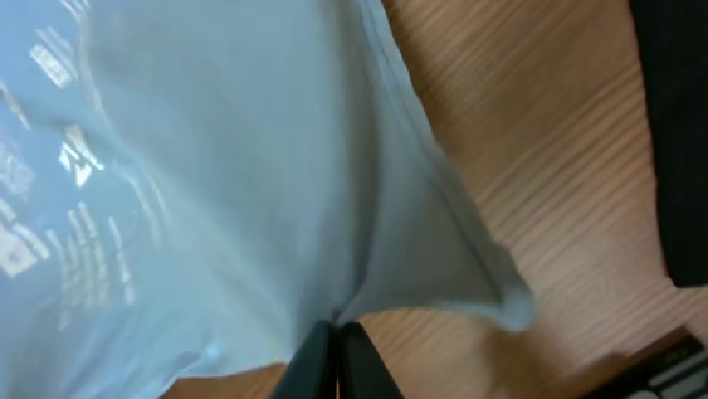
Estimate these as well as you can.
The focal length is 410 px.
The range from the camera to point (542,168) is 322 mm.
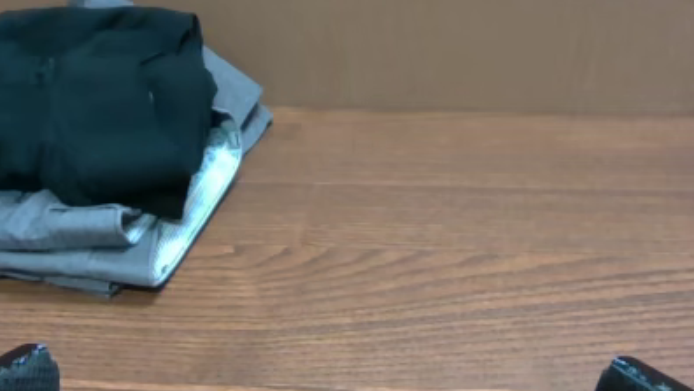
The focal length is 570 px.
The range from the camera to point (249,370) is 310 mm.
